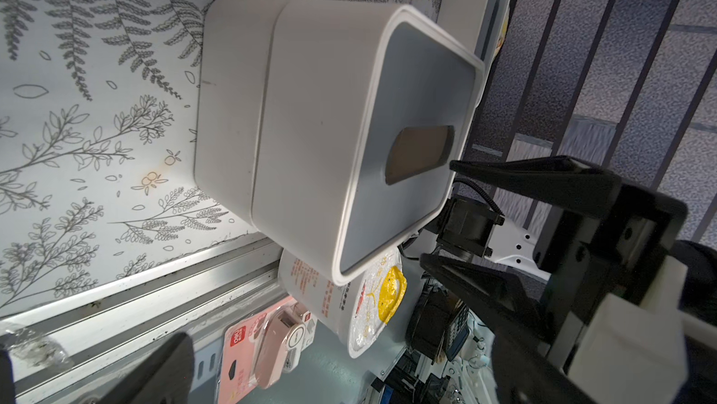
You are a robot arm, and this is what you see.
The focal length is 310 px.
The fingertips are fifteen centimetres off the tabletop.
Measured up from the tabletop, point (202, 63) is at zero centimetres.
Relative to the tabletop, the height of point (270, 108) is seven centimetres.
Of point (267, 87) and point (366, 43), point (366, 43) is higher.
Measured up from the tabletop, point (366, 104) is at twelve centimetres.
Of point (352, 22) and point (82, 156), point (352, 22) is higher.
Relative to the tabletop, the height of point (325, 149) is ten centimetres.
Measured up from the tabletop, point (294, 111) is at eight centimetres.
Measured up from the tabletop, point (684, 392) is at twenty-three centimetres.
